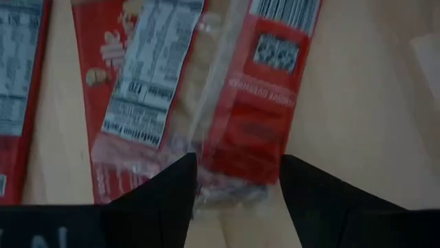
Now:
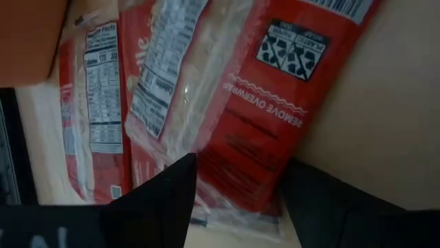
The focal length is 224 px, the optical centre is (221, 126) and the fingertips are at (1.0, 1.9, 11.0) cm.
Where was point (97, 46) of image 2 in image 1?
[8, 3]
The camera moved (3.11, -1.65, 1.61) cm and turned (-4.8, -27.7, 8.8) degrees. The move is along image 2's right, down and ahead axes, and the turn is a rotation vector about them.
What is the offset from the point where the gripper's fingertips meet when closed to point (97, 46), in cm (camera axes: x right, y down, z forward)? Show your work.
Same point in image 1: (8, 3)
Lens distortion: small
Corrected for the turn = (8, 3) rotated by (4.8, 27.7, -8.8) degrees = (141, 34)
Shift in x = 141 − 97 = 44 px
Pixels from centre = 141 − 221 = -80 px
Depth = (focal length × move right − pixels from centre × move ahead) ÷ shift = (224 × 3.11 − (-80) × 1.61) ÷ 44 = (696.64 − (-128.8)) ÷ 44 = 825.44 ÷ 44 = 18.8 cm
Right of the camera = (x − centre x) × depth ÷ focal length = (97 − 221) × 18.8 ÷ 224 = -10.4 cm
Down from the camera = (y − centre y) × depth ÷ focal length = (46 − 126) × 18.8 ÷ 224 = -6.7 cm
From the fingertips = (right, down, depth) − fingertips = (-10.4, -6.7, 18.8) − (1.0, 1.9, 11.0) = (-11.4, -8.6, 7.8) cm
Would the fingertips close on that exact spot? no
